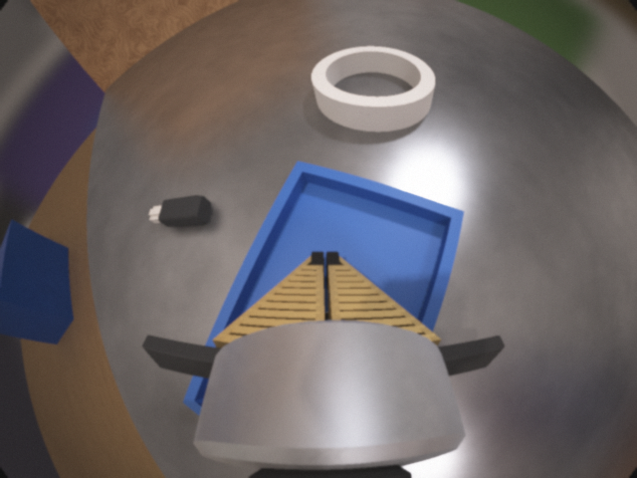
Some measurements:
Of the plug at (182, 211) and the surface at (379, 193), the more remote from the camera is the plug at (182, 211).
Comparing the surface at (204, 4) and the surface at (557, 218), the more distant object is the surface at (204, 4).
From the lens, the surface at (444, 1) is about 27.8 centimetres away.
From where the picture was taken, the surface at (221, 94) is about 22.0 centimetres away.
